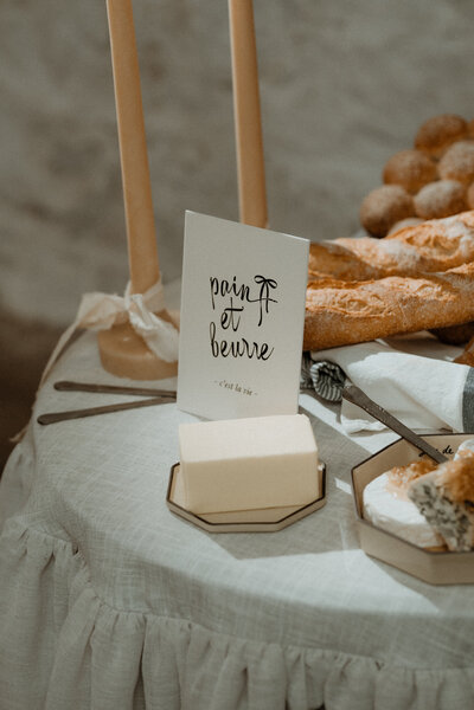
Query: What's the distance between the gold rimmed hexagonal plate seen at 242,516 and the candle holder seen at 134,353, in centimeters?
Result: 30.1 cm
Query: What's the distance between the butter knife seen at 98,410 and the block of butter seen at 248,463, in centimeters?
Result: 24.1 cm
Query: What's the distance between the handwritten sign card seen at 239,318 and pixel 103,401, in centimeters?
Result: 18.8 cm
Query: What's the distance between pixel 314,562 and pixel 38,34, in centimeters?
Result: 81.9 cm
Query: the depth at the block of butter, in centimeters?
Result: 96.1 cm
